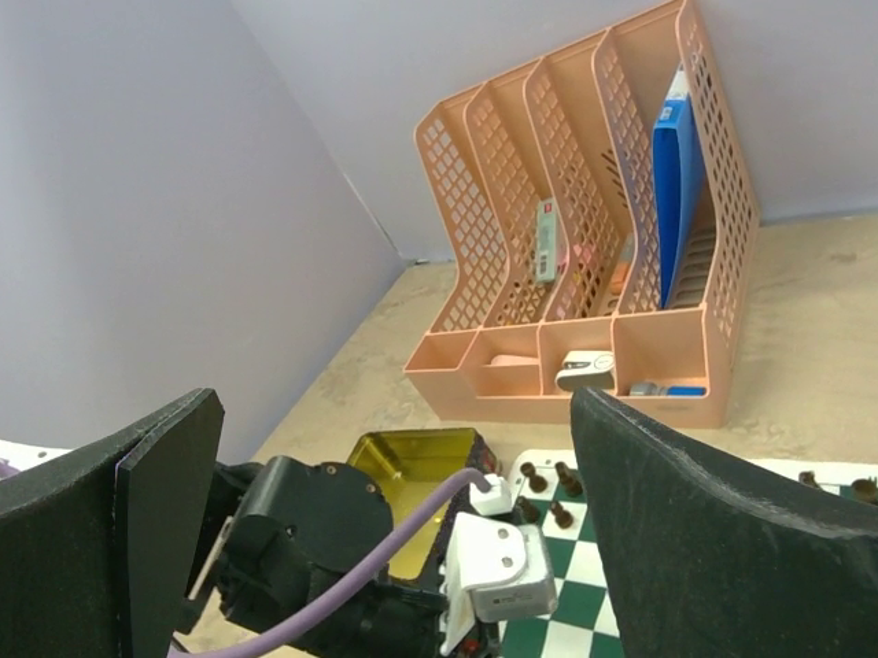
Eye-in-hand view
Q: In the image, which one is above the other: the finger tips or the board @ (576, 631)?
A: the finger tips
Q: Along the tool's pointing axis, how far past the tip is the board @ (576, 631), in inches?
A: 1.0
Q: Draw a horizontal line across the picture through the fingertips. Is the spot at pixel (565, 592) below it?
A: yes
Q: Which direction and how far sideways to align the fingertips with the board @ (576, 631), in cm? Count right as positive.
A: 13.7
